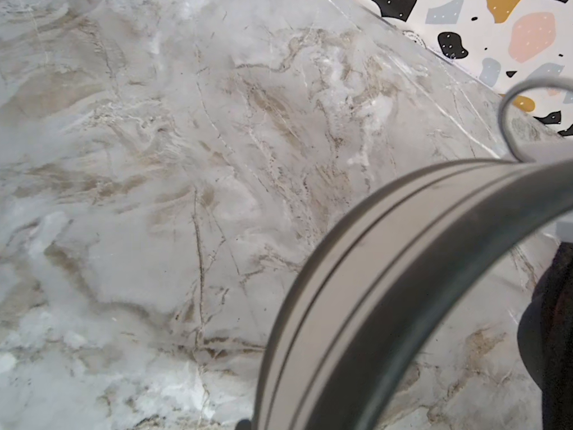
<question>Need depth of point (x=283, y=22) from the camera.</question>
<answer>roughly 37.9 cm</answer>
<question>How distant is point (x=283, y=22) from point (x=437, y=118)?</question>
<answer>roughly 19.7 cm</answer>
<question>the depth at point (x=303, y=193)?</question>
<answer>roughly 31.5 cm</answer>
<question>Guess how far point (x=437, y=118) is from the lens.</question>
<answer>roughly 43.4 cm</answer>
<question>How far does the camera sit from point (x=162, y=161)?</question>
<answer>roughly 27.1 cm</answer>
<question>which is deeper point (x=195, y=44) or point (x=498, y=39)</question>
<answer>point (x=498, y=39)</answer>
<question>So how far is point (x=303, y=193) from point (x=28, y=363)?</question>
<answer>roughly 21.3 cm</answer>
